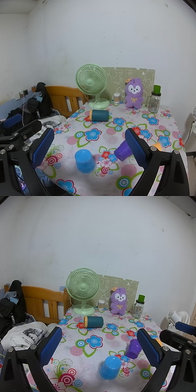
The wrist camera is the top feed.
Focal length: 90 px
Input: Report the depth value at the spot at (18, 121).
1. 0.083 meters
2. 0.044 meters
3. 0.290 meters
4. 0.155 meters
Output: 4. 0.155 meters
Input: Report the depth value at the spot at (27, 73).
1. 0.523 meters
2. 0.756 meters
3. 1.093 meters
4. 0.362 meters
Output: 3. 1.093 meters
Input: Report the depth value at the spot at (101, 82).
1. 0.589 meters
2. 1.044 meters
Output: 1. 0.589 meters
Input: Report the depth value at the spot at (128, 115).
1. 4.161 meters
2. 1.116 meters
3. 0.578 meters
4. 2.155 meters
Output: 3. 0.578 meters
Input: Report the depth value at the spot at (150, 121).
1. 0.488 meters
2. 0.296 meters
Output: 1. 0.488 meters
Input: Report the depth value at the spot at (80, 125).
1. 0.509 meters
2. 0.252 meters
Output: 1. 0.509 meters
